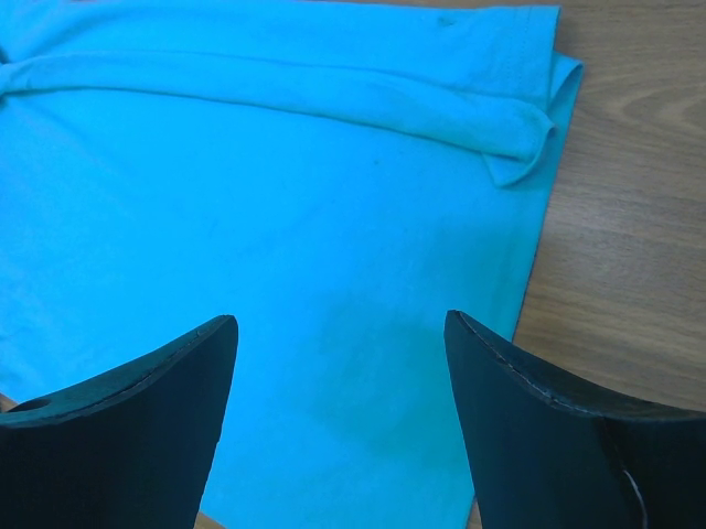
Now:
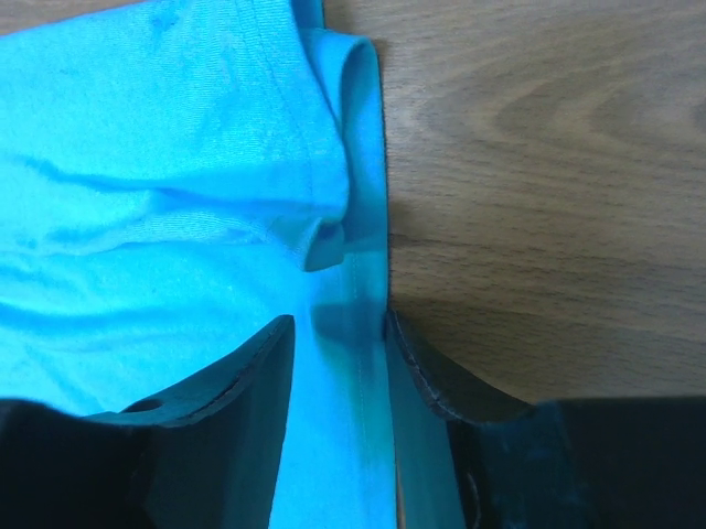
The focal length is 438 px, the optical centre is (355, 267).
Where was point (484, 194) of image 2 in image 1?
[609, 153]
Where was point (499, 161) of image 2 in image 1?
[621, 133]
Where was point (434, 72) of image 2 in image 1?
[589, 78]
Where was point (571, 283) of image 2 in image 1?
[659, 215]
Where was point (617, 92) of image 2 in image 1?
[701, 100]
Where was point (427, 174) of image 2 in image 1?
[572, 137]
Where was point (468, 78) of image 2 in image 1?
[610, 84]
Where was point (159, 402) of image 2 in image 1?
on the gripper
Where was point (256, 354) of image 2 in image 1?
on the gripper
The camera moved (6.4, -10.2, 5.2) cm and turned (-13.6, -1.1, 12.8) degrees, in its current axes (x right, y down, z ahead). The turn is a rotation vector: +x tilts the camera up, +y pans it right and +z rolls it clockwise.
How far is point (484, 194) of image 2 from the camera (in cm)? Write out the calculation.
Match in image 1: (609, 153)
Lens distortion: small
Corrected for the turn = (609, 153) rotated by (13.6, 1.1, -12.8) degrees = (602, -34)
Parallax in y = -34 − 194 = -228 px
Pixels from centre = -34 − 267 = -301 px
Depth = (focal length × move down − pixels from centre × move ahead) / parallax = (438 × (-10.2) − (-301) × 5.2) / (-228) = (-4467.6 − (-1565.2)) / (-228) = -2902.4 / (-228) = 12.7 cm
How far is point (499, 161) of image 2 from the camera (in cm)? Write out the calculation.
Match in image 1: (621, 133)
Lens distortion: small
Corrected for the turn = (621, 133) rotated by (13.6, 1.1, -12.8) degrees = (614, -62)
Parallax in y = -62 − 161 = -223 px
Pixels from centre = -62 − 267 = -329 px
Depth = (focal length × move down − pixels from centre × move ahead) / parallax = (438 × (-10.2) − (-329) × 5.2) / (-223) = (-4467.6 − (-1710.8)) / (-223) = -2756.8 / (-223) = 12.4 cm
